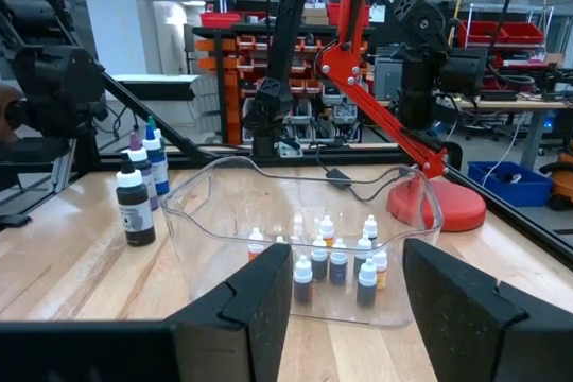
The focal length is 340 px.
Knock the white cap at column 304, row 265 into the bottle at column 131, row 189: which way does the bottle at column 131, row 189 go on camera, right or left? left
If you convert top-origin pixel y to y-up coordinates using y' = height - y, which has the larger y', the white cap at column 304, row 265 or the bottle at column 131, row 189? the bottle
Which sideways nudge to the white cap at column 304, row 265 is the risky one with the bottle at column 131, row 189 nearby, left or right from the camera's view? left
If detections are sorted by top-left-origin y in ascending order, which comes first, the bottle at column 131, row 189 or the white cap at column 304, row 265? the bottle
